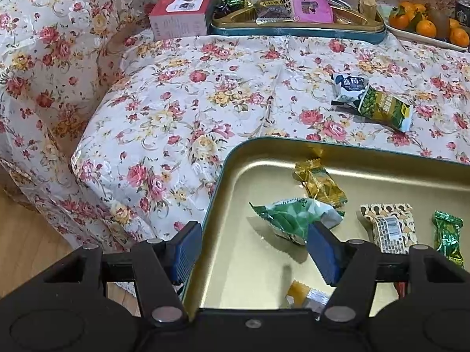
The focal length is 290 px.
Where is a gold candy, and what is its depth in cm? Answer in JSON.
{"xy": [321, 187], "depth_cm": 25.5}
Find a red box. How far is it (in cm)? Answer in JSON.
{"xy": [183, 11], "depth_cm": 42.6}
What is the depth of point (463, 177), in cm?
25.4
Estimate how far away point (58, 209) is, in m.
0.414
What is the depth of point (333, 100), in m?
0.359
